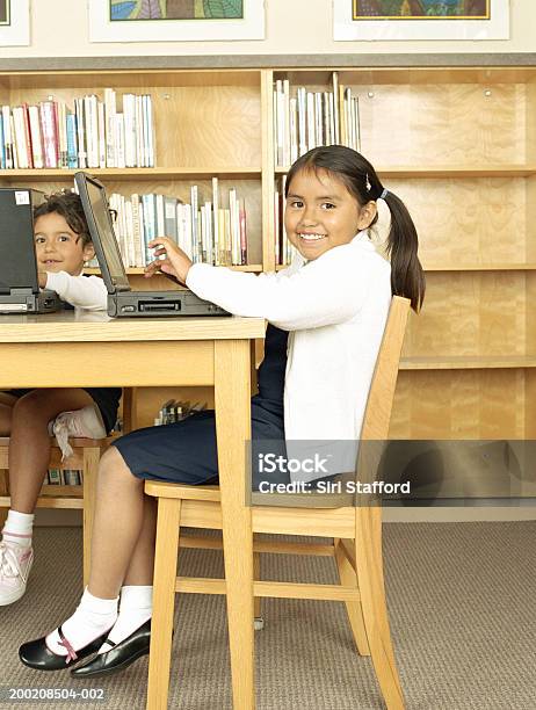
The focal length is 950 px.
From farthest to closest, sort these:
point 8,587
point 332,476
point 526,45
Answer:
point 526,45 → point 8,587 → point 332,476

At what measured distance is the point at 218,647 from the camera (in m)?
2.17

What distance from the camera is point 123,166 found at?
3416mm

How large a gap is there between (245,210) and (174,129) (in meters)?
0.41

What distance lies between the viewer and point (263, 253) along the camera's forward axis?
11.2 feet

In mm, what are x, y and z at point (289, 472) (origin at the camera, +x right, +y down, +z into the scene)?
(40, 221, 1777)

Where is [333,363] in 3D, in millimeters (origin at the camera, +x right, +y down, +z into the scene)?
(124, 16, 1783)

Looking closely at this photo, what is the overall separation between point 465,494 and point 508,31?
171 centimetres

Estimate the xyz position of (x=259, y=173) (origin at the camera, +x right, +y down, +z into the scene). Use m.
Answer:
(-0.03, -0.66, 3.43)

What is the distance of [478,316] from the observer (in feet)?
12.1

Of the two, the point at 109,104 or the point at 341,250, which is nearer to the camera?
the point at 341,250

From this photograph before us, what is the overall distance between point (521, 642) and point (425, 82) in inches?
85.7

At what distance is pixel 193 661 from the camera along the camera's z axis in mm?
2084

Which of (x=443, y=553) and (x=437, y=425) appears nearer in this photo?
(x=443, y=553)

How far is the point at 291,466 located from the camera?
1775 mm

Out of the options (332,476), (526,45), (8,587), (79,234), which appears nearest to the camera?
(332,476)

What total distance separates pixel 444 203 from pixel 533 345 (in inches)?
25.2

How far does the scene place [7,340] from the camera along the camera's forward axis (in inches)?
61.8

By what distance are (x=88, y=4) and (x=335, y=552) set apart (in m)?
2.26

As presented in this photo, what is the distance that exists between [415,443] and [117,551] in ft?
6.89

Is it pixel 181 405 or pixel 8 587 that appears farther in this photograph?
pixel 181 405

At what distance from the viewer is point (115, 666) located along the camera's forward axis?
179 cm

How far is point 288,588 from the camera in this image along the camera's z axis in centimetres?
173
